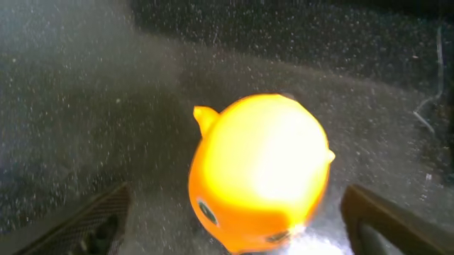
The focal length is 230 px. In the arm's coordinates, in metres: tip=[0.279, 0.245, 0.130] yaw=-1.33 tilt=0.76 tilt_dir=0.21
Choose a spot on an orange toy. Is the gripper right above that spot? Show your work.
Orange toy: at (264, 156)
Going straight down, the gripper lands at: (222, 213)
Gap right in the picture ≈ 0.016 m
Gap up in the picture ≈ 0.022 m
Picture right, in the arm's axes = (cos(yaw), sin(yaw)) = (cos(-1.33), sin(-1.33)) = (0.238, -0.971)
Picture up, in the arm's axes = (-sin(yaw), cos(yaw)) = (0.971, 0.238)
Move = gap right × picture right + gap up × picture up = 0.016 × (0.238, -0.971) + 0.022 × (0.971, 0.238) = (0.025, -0.010) m
Target = tip + move = (0.279, 0.245) + (0.025, -0.010) = (0.304, 0.235) m
Distance to move = √(0.025² + (-0.010)²) = 0.027 m
Lined up (within 0.02 m)? 0.027 ≥ 0.02, so no
